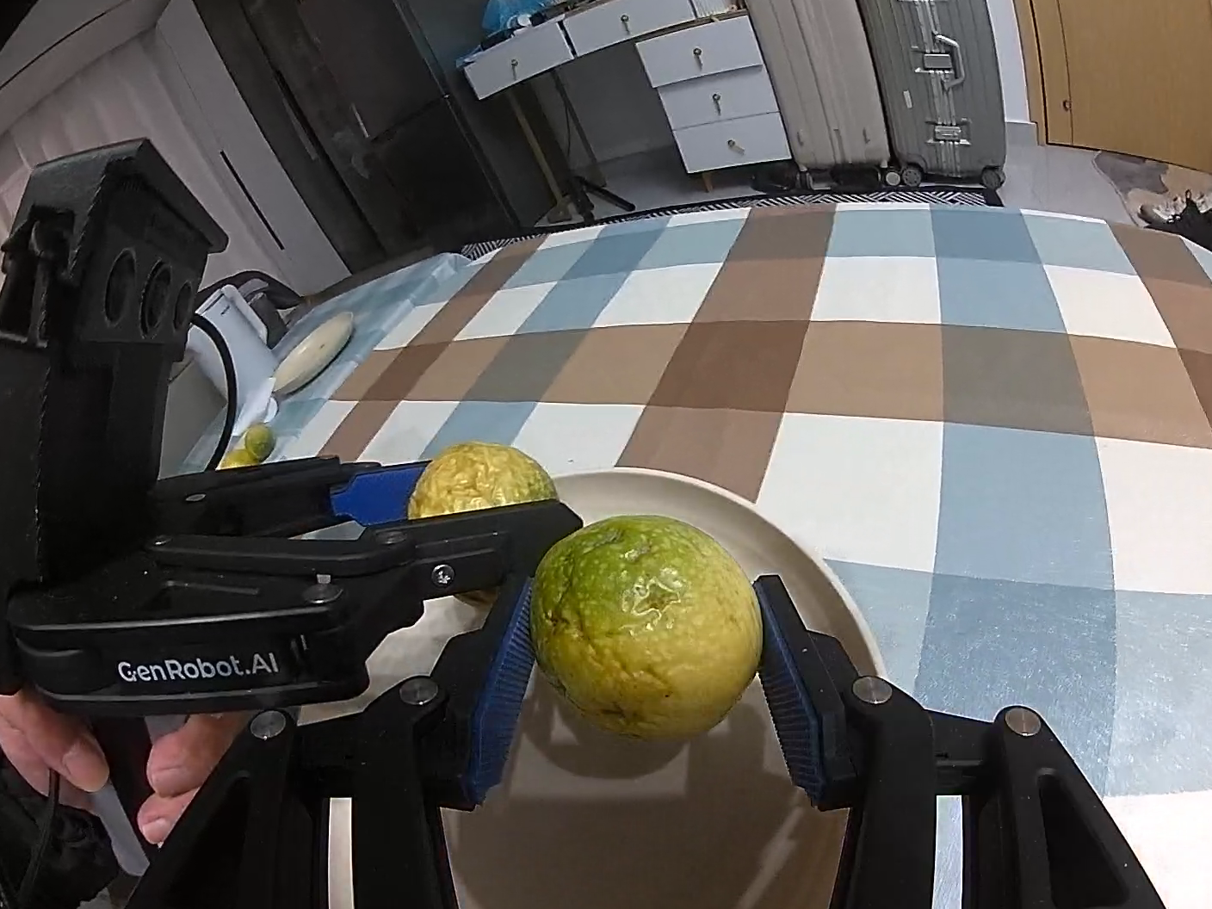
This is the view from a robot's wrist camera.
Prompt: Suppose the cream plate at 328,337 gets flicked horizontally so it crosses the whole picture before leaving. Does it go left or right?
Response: right

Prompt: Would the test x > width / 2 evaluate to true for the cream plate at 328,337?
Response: no

